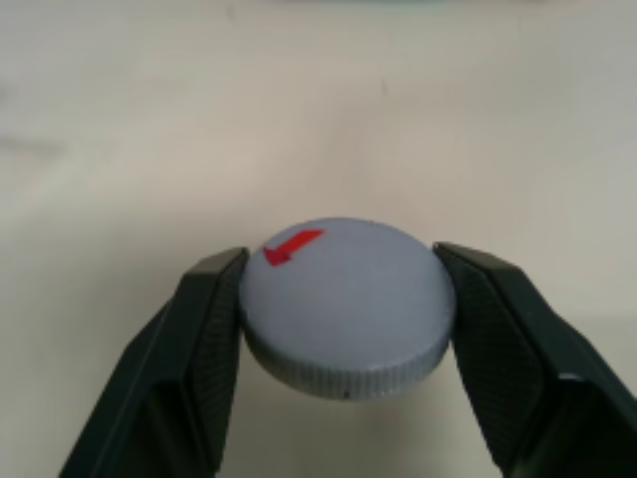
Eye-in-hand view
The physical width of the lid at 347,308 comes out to 0.044 m.
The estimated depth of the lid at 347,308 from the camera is 0.078 m.
